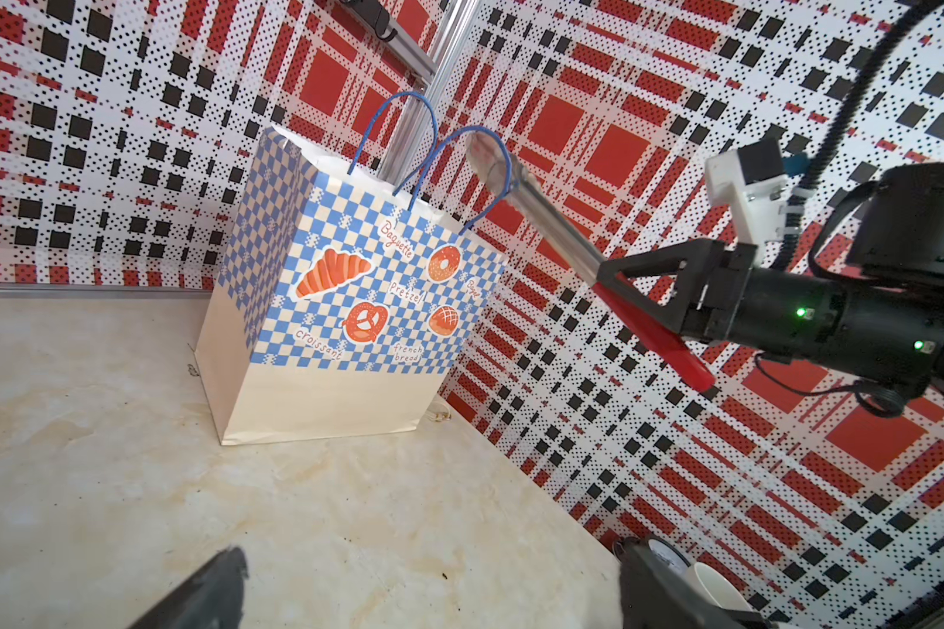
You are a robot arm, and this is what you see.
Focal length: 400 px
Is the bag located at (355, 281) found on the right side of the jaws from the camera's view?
No.
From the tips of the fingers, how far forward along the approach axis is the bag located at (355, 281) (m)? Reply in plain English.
The approach depth from the fingertips to the bag located at (355, 281) is about 0.315 meters.
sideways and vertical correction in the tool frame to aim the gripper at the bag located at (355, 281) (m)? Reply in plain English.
The in-plane displacement from the gripper axis to the bag located at (355, 281) amounts to 0.070 meters left and 0.034 meters down.
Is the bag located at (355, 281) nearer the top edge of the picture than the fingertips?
Yes.
